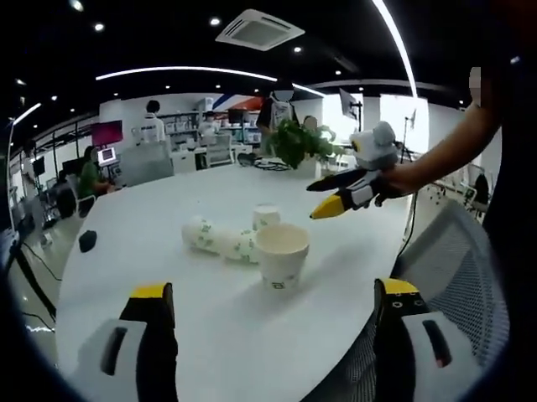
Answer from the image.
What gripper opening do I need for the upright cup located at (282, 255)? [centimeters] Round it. Approx. 6 cm
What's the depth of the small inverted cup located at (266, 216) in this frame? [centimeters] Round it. Approx. 33 cm
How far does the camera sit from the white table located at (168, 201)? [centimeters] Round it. Approx. 62 cm
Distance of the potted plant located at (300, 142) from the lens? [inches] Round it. Approx. 32 in
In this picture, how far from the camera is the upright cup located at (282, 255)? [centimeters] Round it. Approx. 20 cm
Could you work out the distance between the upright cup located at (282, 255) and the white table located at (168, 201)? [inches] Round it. Approx. 24 in
